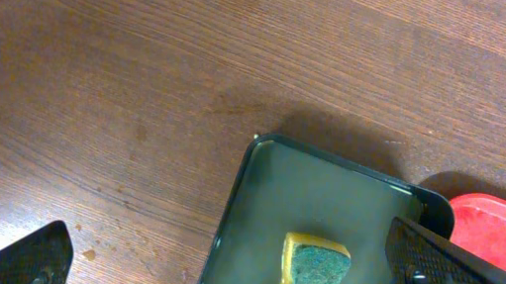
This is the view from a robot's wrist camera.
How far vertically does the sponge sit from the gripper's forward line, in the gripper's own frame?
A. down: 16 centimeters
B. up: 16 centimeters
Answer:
A.
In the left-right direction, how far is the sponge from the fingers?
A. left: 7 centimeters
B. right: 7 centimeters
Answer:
B.
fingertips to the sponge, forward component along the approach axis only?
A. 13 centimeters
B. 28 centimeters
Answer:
A.
